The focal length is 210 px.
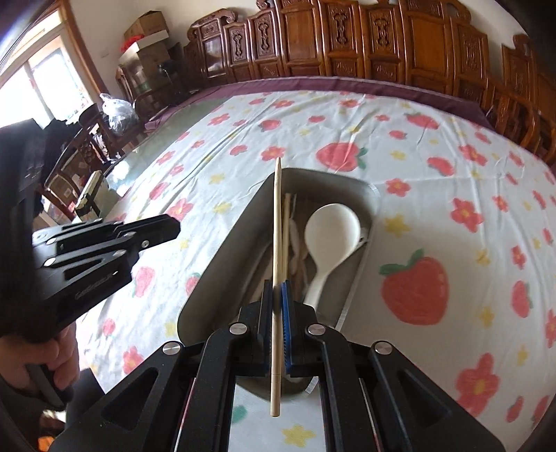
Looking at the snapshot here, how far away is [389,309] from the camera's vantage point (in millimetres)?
173

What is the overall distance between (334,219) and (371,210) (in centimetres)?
4.1

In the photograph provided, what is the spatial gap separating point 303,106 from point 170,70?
145.5 cm

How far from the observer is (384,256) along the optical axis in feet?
0.670

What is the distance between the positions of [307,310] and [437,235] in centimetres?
20.4

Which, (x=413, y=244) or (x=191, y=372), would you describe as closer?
(x=191, y=372)

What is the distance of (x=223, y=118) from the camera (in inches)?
20.22

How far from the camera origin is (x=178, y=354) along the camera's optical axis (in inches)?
2.51

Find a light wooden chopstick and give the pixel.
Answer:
(277, 225)

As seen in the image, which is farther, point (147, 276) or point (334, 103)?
point (334, 103)

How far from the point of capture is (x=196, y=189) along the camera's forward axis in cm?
34.3

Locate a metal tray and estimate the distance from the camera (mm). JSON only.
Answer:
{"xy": [226, 243], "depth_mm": 194}

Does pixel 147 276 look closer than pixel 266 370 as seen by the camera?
No

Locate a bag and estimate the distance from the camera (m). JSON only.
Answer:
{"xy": [118, 107], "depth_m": 1.129}

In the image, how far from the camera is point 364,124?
35.4 cm

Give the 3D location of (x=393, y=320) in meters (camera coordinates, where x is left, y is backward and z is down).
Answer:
(-0.108, -0.166, 0.079)

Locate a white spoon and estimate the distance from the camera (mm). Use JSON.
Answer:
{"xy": [329, 229], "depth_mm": 207}

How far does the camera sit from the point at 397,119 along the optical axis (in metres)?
0.347

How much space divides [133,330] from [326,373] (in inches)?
10.70

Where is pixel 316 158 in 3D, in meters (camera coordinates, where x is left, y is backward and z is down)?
(-0.062, -0.316, -0.118)

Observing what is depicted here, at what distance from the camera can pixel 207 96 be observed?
3.680 feet
